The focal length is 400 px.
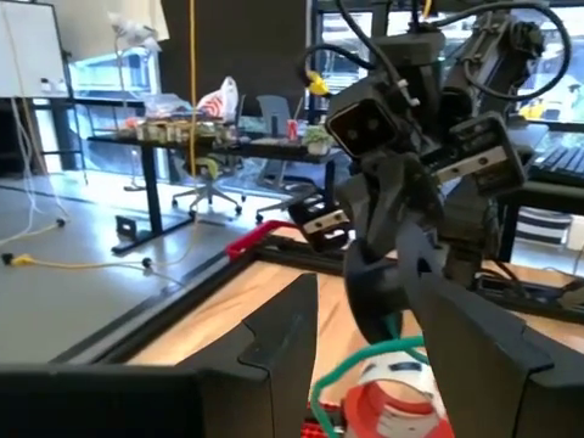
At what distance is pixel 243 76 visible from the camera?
3447 millimetres

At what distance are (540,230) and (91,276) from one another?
319.2cm

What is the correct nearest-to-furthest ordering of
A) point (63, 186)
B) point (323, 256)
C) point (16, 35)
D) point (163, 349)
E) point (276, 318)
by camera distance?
point (276, 318) → point (163, 349) → point (323, 256) → point (16, 35) → point (63, 186)

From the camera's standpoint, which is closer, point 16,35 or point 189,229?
point 189,229

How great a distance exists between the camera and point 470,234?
56.1 cm

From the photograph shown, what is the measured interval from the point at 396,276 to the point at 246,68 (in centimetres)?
348.5

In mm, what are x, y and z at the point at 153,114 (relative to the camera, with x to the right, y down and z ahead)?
(-856, -649, 2537)

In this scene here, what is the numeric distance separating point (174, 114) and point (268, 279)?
2.074 m

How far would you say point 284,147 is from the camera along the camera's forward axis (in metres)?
2.058

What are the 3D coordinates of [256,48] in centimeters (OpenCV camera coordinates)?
(-29.4, -143.2, 334.1)

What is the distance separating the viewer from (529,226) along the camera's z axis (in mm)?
2930

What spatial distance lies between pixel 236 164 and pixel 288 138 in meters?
1.523

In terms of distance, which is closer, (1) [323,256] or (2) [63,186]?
(1) [323,256]

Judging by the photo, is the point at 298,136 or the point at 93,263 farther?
the point at 93,263

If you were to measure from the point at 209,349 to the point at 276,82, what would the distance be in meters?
3.481

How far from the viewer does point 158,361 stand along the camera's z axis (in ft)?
1.585

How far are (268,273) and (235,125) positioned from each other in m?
1.924

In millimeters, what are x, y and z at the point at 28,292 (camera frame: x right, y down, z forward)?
(-1485, 418, 2335)

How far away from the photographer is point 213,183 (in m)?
3.674

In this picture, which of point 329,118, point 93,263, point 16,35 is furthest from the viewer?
point 16,35

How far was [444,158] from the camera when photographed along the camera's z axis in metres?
0.275

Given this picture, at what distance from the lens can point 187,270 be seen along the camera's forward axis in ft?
8.505

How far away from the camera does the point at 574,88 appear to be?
9.953ft
